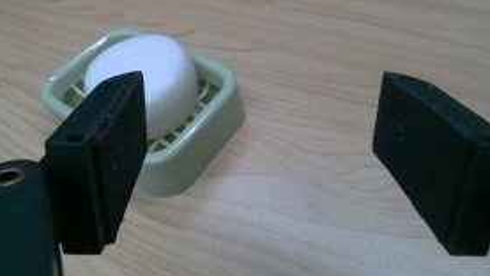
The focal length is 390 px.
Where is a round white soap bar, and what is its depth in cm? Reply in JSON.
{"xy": [151, 53], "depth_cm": 23.1}
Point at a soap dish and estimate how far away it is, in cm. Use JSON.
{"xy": [181, 153], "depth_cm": 20.7}
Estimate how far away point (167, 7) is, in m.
0.362
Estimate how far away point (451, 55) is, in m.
0.269
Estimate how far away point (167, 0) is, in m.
0.372
